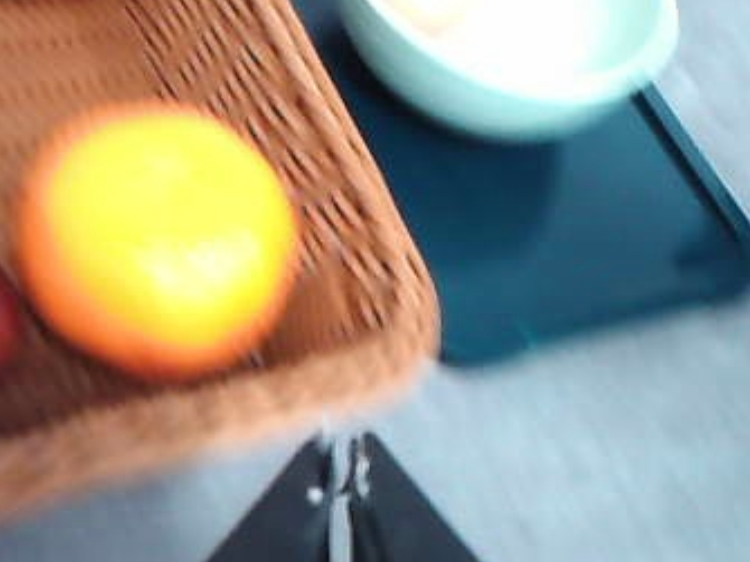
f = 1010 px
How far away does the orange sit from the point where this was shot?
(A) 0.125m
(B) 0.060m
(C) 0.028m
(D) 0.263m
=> D
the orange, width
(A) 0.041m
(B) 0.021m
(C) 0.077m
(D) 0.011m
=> C
